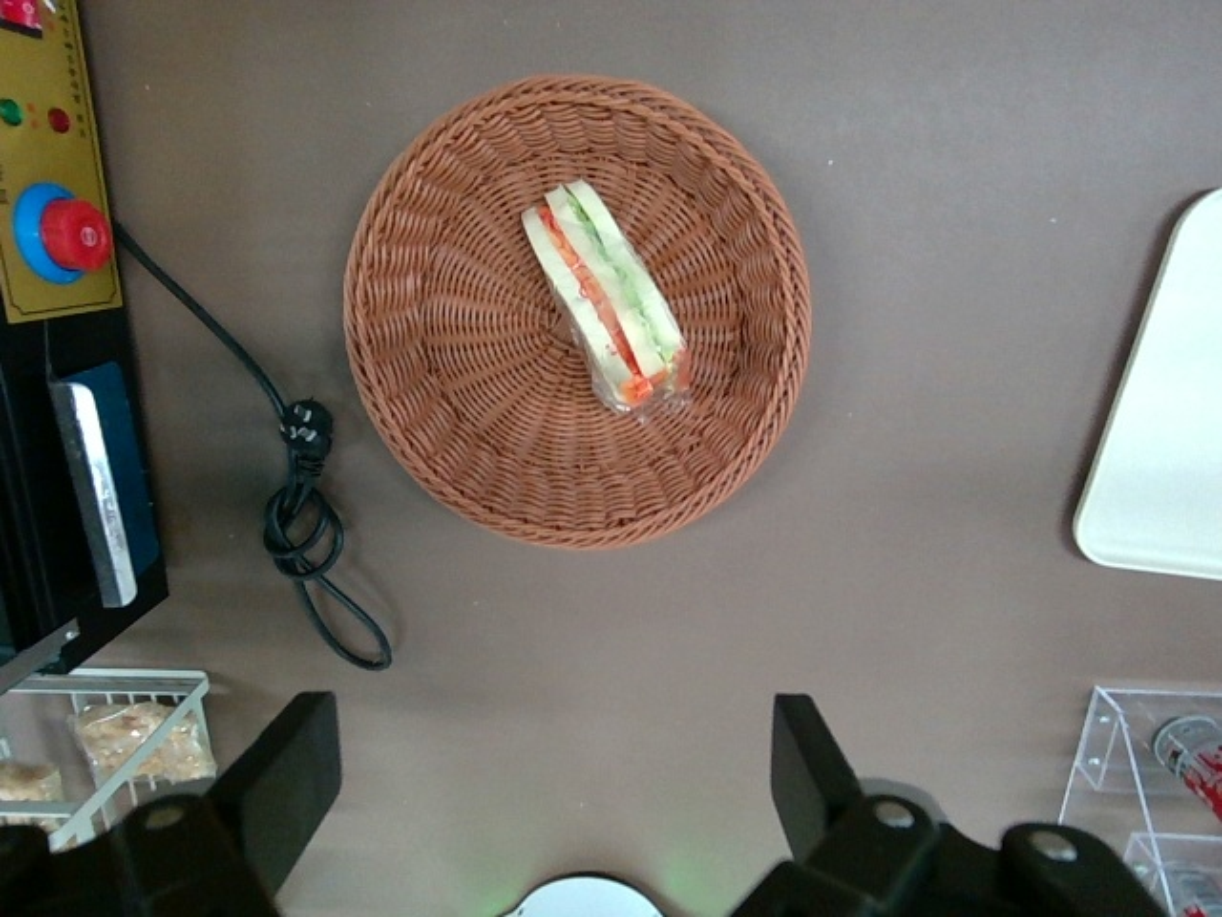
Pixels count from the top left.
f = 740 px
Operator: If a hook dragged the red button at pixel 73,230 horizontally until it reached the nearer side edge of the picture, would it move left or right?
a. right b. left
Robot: b.
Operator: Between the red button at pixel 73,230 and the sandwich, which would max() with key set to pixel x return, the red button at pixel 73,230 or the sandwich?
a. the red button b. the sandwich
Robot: b.
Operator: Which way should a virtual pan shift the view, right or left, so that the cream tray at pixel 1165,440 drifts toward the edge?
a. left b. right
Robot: a.
